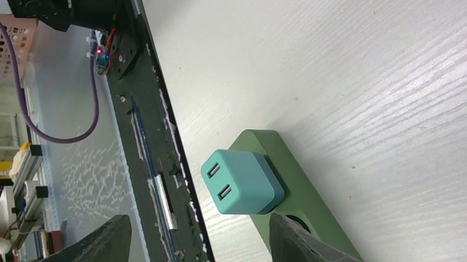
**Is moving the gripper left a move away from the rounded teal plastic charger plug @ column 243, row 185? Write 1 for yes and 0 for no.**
1

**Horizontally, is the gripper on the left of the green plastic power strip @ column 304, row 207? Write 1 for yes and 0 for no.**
1

